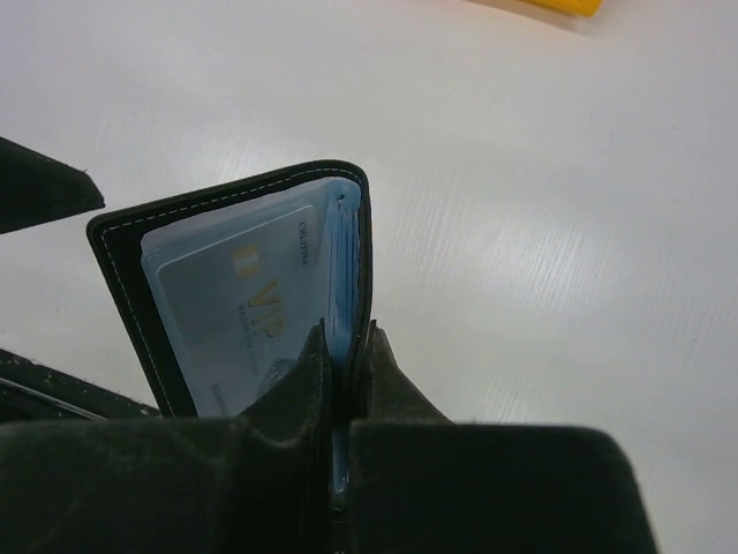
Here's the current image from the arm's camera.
Between the point at <306, 219> and the point at <498, 126>, what's closest to the camera?
[a] the point at <498, 126>
[b] the point at <306, 219>
b
Compare the depth of the point at <600, 106> and the point at <31, 207>. Which is farther?
[a] the point at <31, 207>
[b] the point at <600, 106>
b
Give me the depth of the point at <102, 362>.
[a] 91 cm
[b] 62 cm
[c] 42 cm
[d] 135 cm
c
What is the direct line distance between the point at <498, 126> and the point at <31, 207>?
[a] 12 cm
[b] 57 cm
[c] 20 cm
[d] 34 cm
d
How far is the point at <589, 308> from where the picture was taken?
[a] 19 cm
[b] 38 cm
b
Depth estimate for the point at <296, 326>, please.
[a] 31 cm
[b] 16 cm
[c] 8 cm
b
